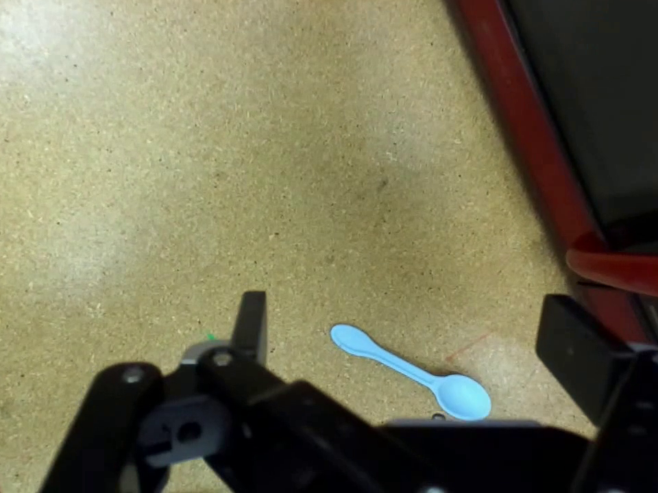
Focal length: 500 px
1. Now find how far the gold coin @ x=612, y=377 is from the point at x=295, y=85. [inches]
not found
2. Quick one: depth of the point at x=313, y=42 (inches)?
15.0
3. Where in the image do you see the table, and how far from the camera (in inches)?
x=216, y=170, 14.4 inches
